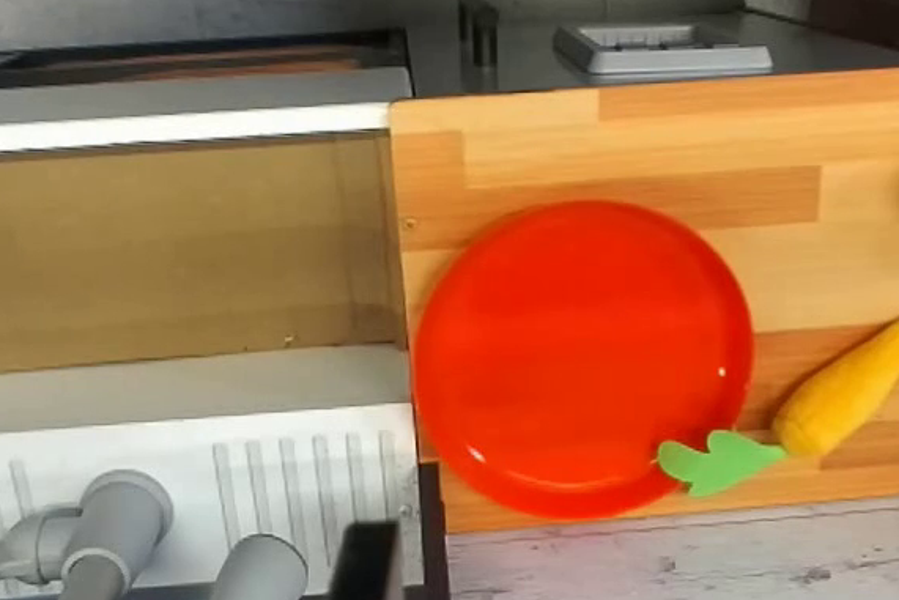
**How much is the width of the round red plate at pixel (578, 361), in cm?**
18.8 cm

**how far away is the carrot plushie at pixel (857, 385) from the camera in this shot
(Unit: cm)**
64.1 cm

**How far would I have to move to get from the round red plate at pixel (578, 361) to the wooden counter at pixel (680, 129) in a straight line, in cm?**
13.4 cm

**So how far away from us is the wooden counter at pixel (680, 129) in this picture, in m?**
0.592 m

